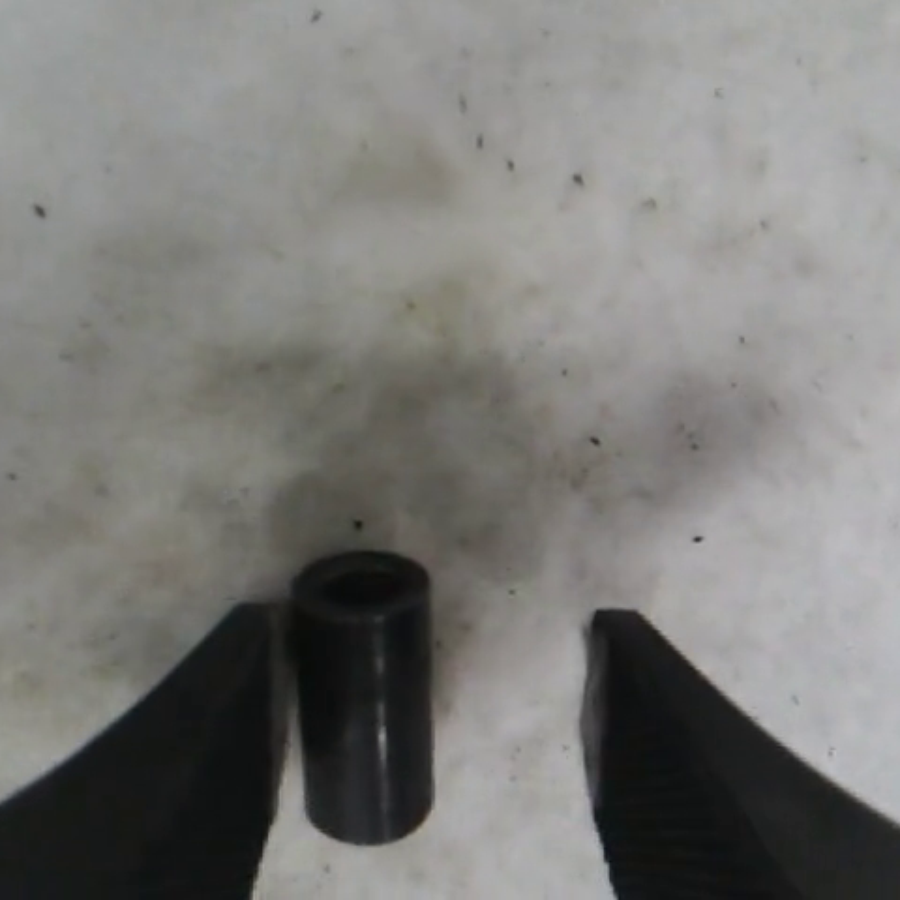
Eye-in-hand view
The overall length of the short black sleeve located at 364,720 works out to 0.036 m.
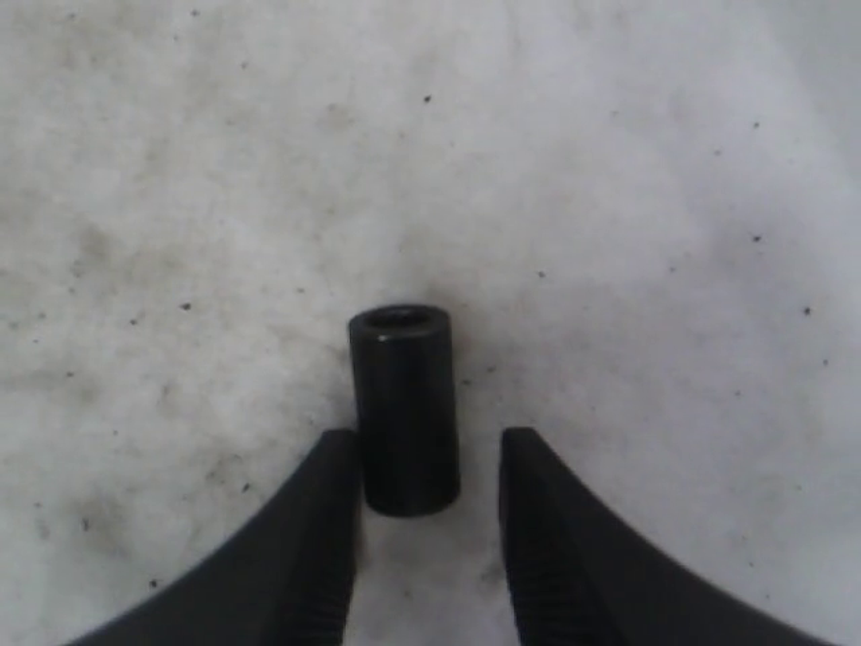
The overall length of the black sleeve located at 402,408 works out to 0.037 m.
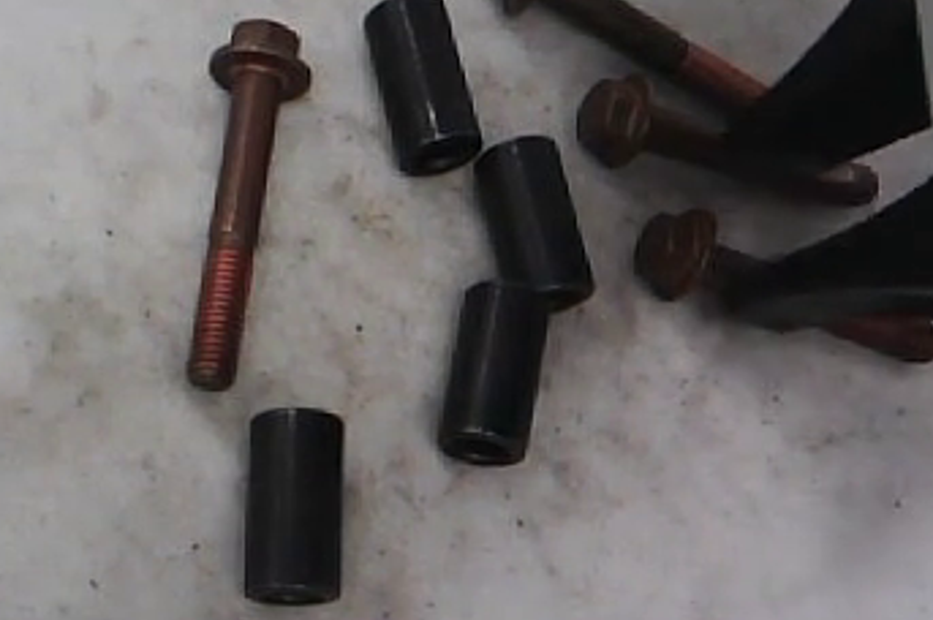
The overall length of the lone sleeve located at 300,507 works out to 0.035 m.
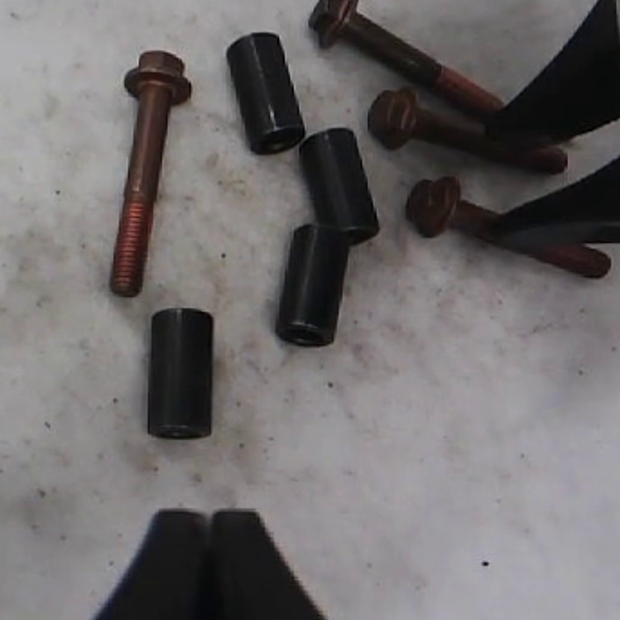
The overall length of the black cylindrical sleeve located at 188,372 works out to 0.035 m.
